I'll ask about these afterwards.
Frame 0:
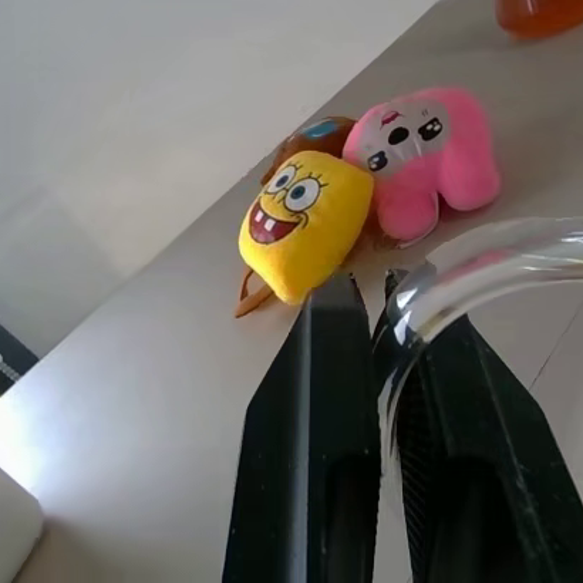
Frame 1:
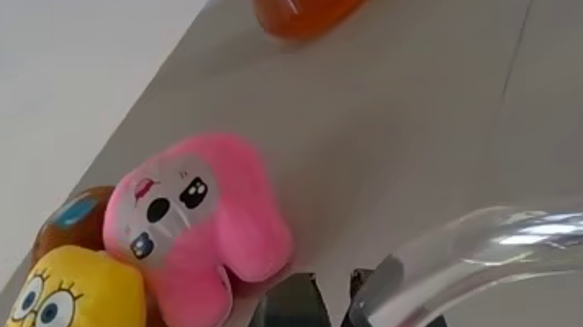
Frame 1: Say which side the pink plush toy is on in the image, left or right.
left
